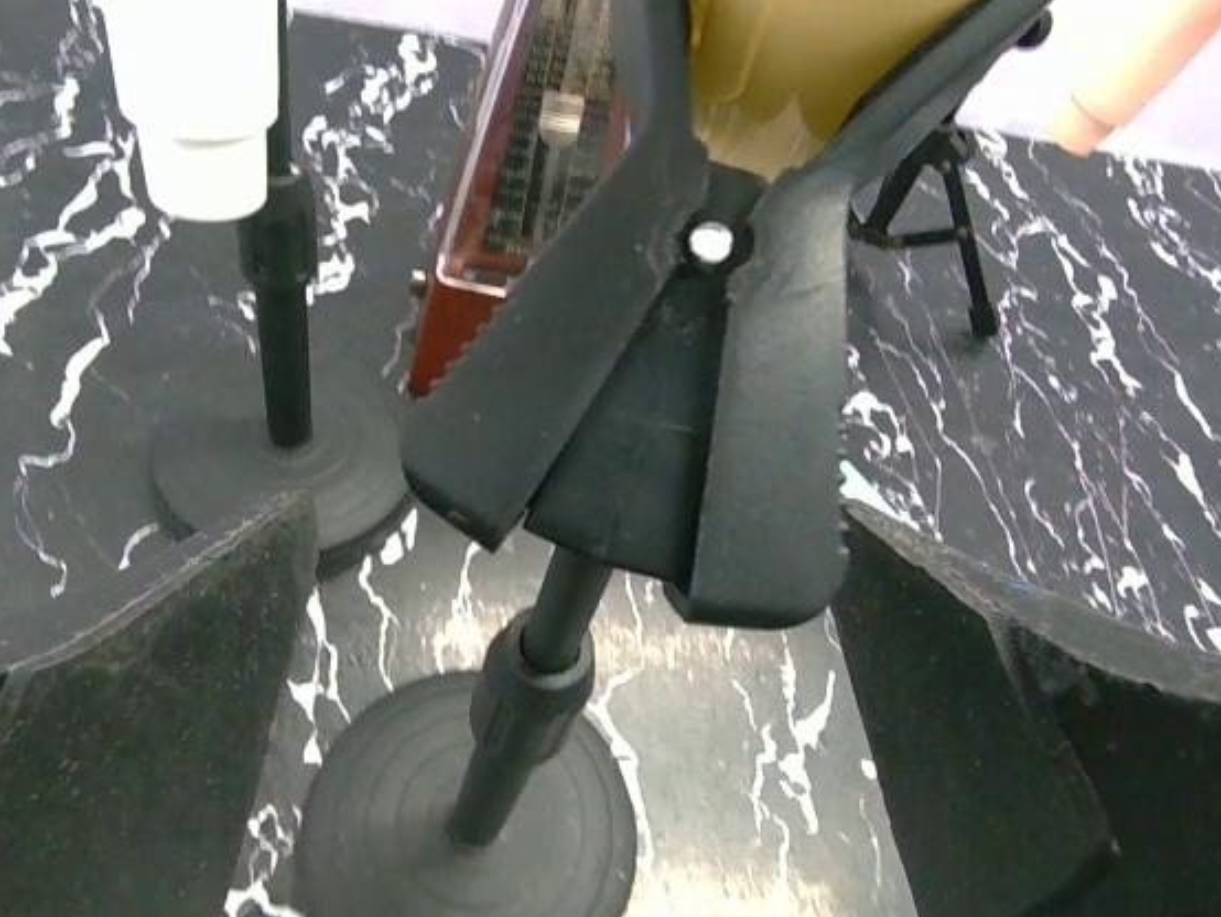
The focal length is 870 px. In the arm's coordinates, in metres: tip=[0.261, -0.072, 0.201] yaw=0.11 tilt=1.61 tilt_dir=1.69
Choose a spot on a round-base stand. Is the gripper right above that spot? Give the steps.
Round-base stand: pixel (382, 869)
Where the gripper would land: (528, 623)
Error right in the picture ≈ -0.020 m
Error up in the picture ≈ -0.012 m
Picture right, in the arm's axes = (cos(yaw), sin(yaw)) = (cos(0.11), sin(0.11)) = (0.994, 0.110)
Picture up, in the arm's axes = (-sin(yaw), cos(yaw)) = (-0.110, 0.994)
Move = error right × picture right + error up × picture up = -0.020 × (0.994, 0.110) + (-0.012) × (-0.110, 0.994) = (-0.019, -0.014) m
New position = tip + move = (0.261, -0.072) + (-0.019, -0.014) = (0.242, -0.086) m
Length of the move = √((-0.019)² + (-0.014)²) = 0.024 m
Lined up (within 0.02 m)? 0.024 ≥ 0.02, so no
